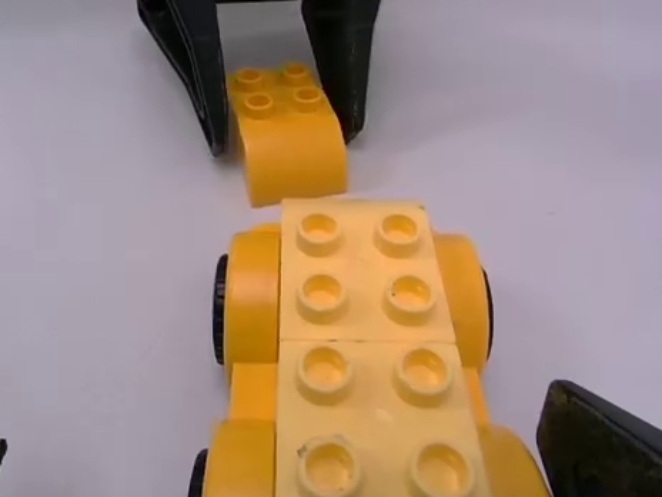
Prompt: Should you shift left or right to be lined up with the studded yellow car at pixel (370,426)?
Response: right

